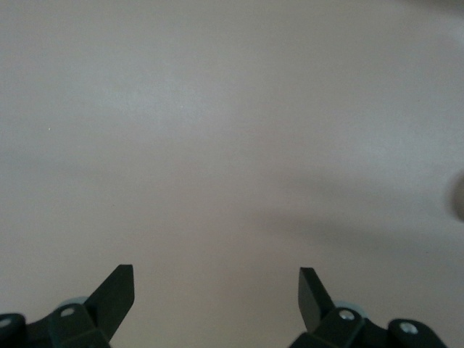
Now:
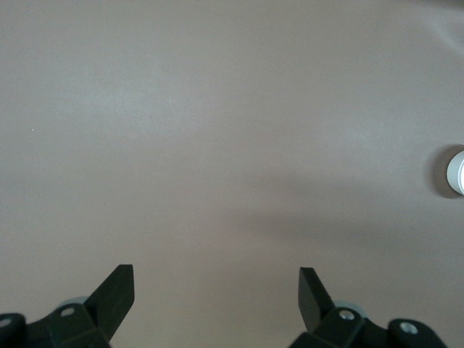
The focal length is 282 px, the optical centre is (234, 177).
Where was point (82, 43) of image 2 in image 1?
[99, 47]
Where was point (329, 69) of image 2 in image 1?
[345, 82]
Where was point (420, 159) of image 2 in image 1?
[438, 179]
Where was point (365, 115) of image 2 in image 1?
[381, 131]
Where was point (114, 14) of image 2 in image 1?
[132, 19]
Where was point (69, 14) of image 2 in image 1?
[89, 19]
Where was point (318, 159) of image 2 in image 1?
[329, 174]
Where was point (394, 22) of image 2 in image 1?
[419, 35]
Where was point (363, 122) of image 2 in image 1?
[378, 137]
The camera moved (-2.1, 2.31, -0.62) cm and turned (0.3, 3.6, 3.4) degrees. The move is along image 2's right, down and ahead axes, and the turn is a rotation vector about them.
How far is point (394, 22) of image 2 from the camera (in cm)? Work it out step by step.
In image 1: (419, 35)
Lens distortion: small
With the camera's turn undone = (419, 35) rotated by (-0.3, -3.6, -3.4) degrees = (386, 32)
Shift in y = 32 - 22 = 10 px
Pixels from centre = 32 - 177 = -145 px
Depth = (focal length · move down - pixels from centre · move ahead) / shift = (282 · 2.31 - (-145) · (-0.62)) / 10 = (651.42 - 89.9) / 10 = 561.52 / 10 = 56.2 cm
